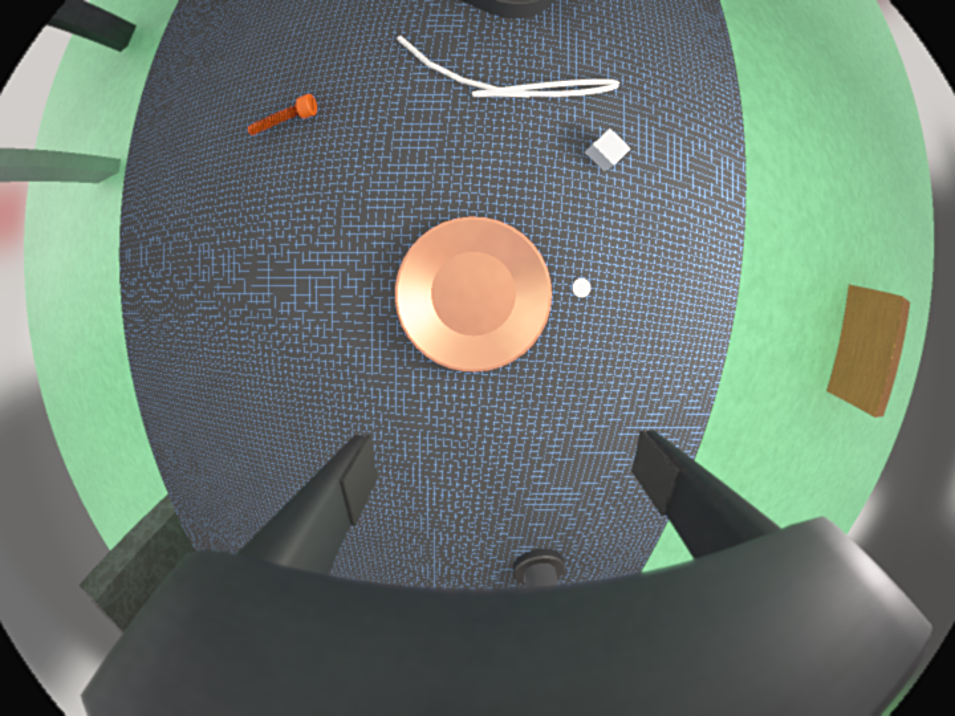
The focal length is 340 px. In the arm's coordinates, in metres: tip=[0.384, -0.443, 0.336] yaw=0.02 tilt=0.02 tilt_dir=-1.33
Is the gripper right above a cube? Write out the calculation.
Cube: at (608, 150)
Where the gripper would land: (486, 318)
Offset right in the image ≈ 0.133 m
Offset up in the image ≈ 0.196 m
Image right, in the arm's axes = (cos(yaw), sin(yaw)) = (cos(0.02), sin(0.02)) = (1.000, 0.020)
Image up, in the arm's axes = (-sin(yaw), cos(yaw)) = (-0.020, 1.000)
Move = offset right × image right + offset up × image up = 0.133 × (1.000, 0.020) + 0.196 × (-0.020, 1.000) = (0.129, 0.199) m
Goal = tip + move = (0.384, -0.443) + (0.129, 0.199) = (0.513, -0.244) m
Length of the move = √(0.129² + 0.199²) = 0.237 m
Lined up (within 0.02 m)? 0.237 ≥ 0.02, so no
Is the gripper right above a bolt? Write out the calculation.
Bolt: at (301, 108)
Where the gripper would land: (486, 318)
Offset right in the image ≈ -0.218 m
Offset up in the image ≈ 0.270 m
Image right, in the arm's axes = (cos(yaw), sin(yaw)) = (cos(0.02), sin(0.02)) = (1.000, 0.020)
Image up, in the arm's axes = (-sin(yaw), cos(yaw)) = (-0.020, 1.000)
Move = offset right × image right + offset up × image up = -0.218 × (1.000, 0.020) + 0.270 × (-0.020, 1.000) = (-0.223, 0.266) m
Goal = tip + move = (0.384, -0.443) + (-0.223, 0.266) = (0.161, -0.177) m
Length of the move = √((-0.223)² + 0.266²) = 0.347 m
Lined up (within 0.02 m)? 0.347 ≥ 0.02, so no
